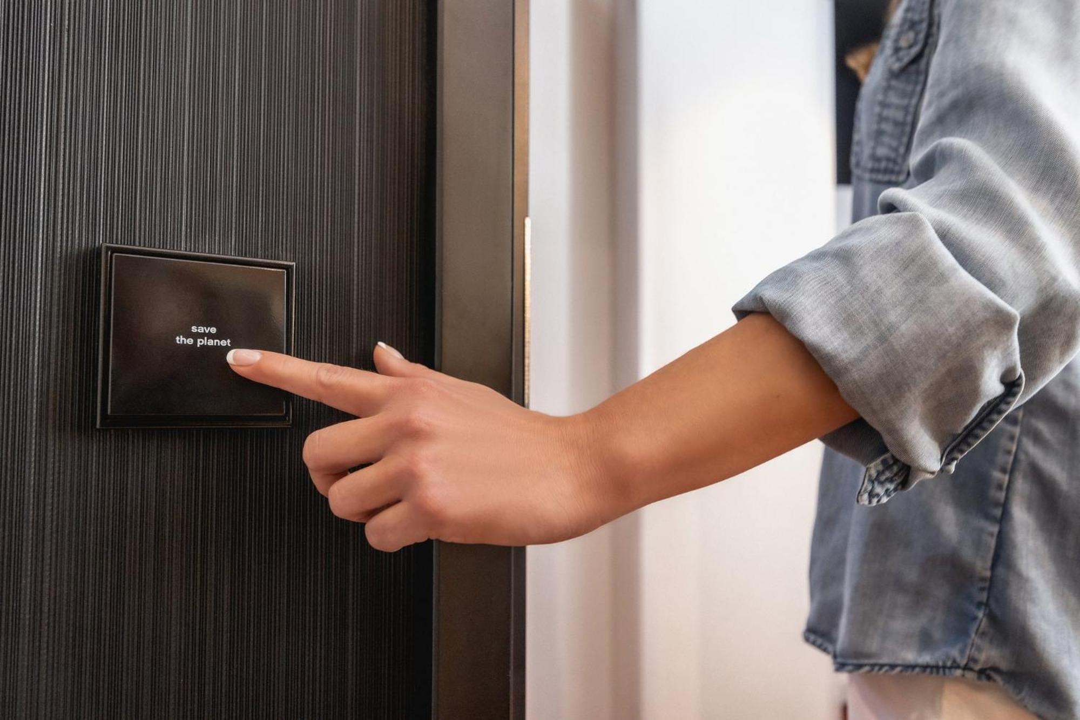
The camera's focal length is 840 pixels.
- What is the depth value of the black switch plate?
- It's roughly 15.0 in from the lens.
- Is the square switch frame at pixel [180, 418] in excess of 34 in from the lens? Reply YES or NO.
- NO.
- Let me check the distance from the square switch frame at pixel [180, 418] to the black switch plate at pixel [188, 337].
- About 1.4 in.
